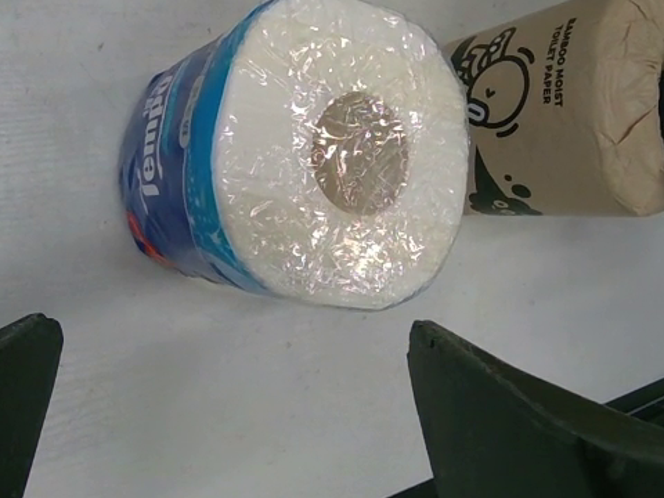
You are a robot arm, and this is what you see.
If the blue-and-white plastic-wrapped paper towel roll at (292, 161) were pulled directly toward the brown-paper-wrapped roll at (562, 68), would it move to the right or left in the image?
=> Right
Suppose someone exchanges the positions of the brown-paper-wrapped roll at (562, 68) and the blue-and-white plastic-wrapped paper towel roll at (292, 161); where would the brown-paper-wrapped roll at (562, 68) sit relative to the blue-and-white plastic-wrapped paper towel roll at (292, 161) in the photo, left or right?
=> Left
